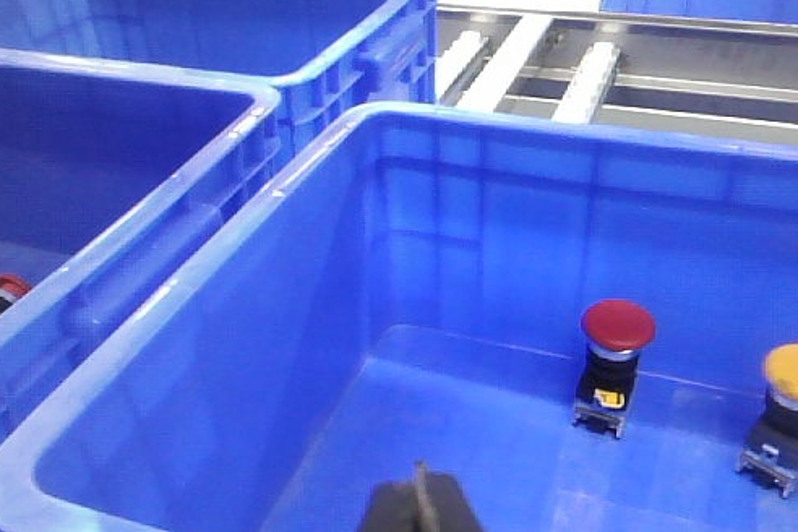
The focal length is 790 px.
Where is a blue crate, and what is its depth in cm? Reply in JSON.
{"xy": [378, 321], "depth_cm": 51.6}
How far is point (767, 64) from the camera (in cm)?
91.3
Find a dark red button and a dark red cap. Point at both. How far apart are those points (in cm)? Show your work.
Dark red button: pixel (617, 323), depth ≈ 41.6 cm
Dark red cap: pixel (10, 283), depth ≈ 53.6 cm
Offset in the image plane ≈ 37.7 cm
Depth offset = 53.6 - 41.6 = 12.0 cm
Straight-line distance = √(offset in the image plane² + depth offset²) = √(37.7² + 12.0²) = 39.6 cm
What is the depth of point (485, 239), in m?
0.471
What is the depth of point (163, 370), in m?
0.303
